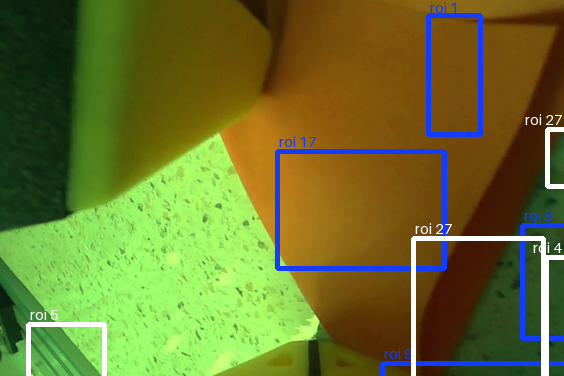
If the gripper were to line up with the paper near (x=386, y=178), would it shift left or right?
Right.
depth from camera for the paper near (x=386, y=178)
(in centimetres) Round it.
6 centimetres.
